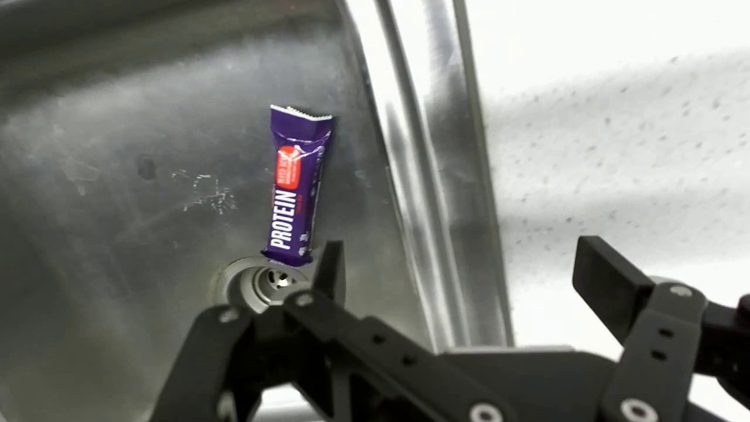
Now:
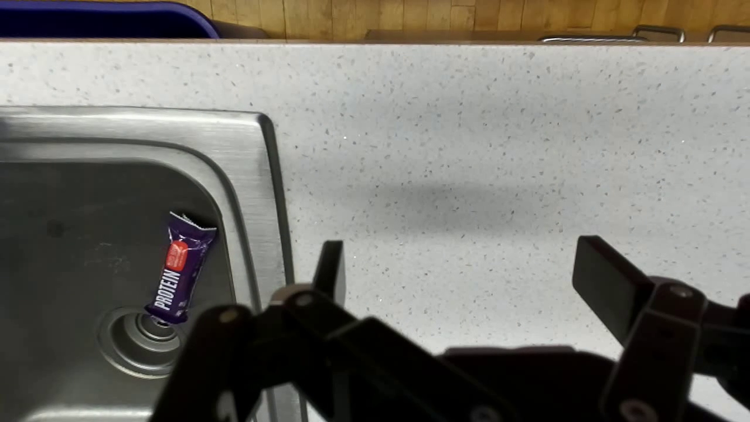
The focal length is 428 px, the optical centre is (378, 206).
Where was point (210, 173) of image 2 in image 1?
out of view
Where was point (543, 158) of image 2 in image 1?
out of view
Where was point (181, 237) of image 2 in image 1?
[290, 139]
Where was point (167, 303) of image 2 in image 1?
[286, 240]
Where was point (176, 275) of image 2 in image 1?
[291, 197]
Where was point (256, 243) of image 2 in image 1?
[412, 29]
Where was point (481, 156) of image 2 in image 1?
out of view
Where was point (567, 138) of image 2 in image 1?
out of view
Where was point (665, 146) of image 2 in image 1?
out of view
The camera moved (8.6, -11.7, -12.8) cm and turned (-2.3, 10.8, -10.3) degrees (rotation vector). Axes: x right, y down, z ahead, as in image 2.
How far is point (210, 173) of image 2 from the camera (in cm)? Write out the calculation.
Match in image 1: out of view, so can't triangulate
Depth ≈ 30.4 cm
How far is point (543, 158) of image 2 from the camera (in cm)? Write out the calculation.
Match in image 1: out of view, so can't triangulate
Depth ≈ 29.8 cm
